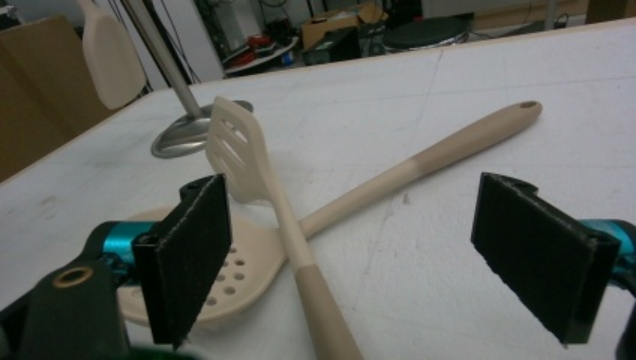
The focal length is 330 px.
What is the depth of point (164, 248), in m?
0.07
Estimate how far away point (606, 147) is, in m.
0.21
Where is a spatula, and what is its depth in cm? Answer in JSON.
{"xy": [257, 257], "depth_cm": 21.5}
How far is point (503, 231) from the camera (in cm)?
8.6
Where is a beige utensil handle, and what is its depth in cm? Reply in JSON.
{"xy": [332, 338], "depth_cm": 14.2}
